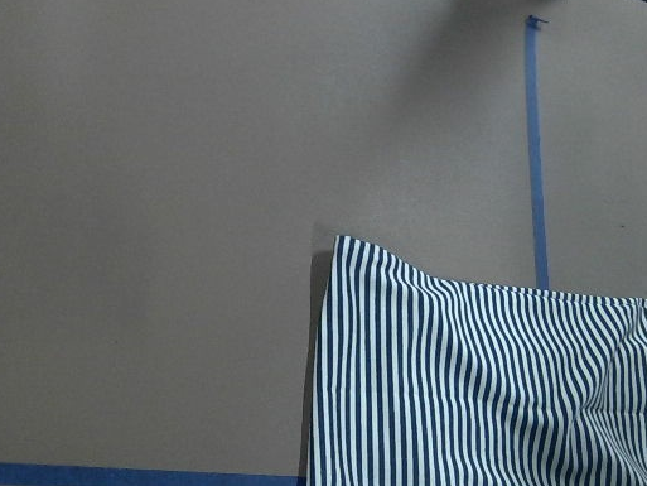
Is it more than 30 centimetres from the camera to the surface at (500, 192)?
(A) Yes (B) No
(A)
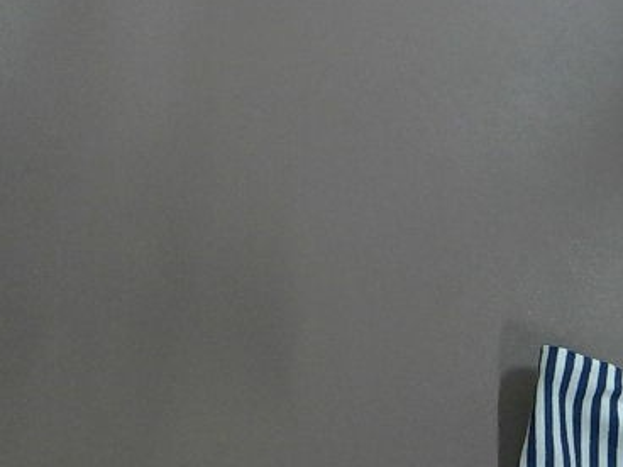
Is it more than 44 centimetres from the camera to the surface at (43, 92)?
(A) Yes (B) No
(B)
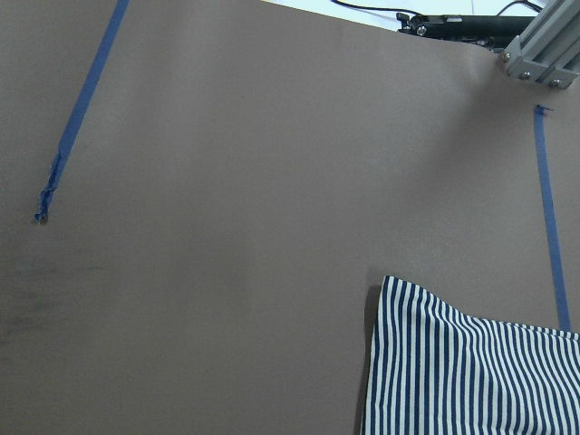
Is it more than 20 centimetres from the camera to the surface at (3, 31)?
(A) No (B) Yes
(B)
